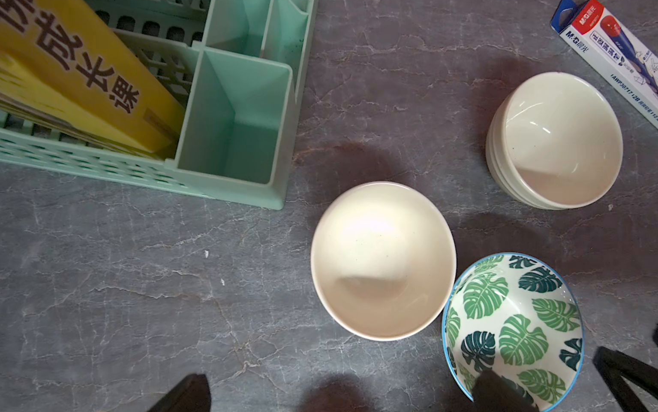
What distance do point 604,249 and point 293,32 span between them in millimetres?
384

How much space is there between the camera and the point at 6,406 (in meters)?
0.242

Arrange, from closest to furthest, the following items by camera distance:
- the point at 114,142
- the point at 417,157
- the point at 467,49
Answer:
the point at 114,142, the point at 417,157, the point at 467,49

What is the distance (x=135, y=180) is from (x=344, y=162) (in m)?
0.192

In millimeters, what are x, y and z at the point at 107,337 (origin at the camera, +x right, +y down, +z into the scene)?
(-193, 108, 255)

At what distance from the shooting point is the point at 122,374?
0.822 feet

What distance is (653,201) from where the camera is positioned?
0.310 metres

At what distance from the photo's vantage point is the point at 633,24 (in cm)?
34.4

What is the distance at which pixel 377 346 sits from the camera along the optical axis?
0.268m

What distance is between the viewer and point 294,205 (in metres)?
0.286

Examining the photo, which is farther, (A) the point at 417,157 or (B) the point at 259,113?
(A) the point at 417,157

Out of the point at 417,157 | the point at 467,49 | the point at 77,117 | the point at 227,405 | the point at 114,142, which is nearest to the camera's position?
the point at 77,117

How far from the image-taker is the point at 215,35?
222mm

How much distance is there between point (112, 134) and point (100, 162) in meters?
0.061

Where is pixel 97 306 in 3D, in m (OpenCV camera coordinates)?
(-0.204, 0.083, 0.259)

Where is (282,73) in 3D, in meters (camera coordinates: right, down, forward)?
(-0.033, -0.088, 0.214)

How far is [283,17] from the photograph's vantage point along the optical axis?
0.269m

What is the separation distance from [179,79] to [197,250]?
0.139 m

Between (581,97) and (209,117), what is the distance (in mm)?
327

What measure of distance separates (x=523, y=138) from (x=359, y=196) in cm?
20.0

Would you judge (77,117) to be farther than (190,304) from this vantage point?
No

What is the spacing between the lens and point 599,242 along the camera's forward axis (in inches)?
11.77

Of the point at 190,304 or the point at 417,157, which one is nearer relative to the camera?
the point at 190,304
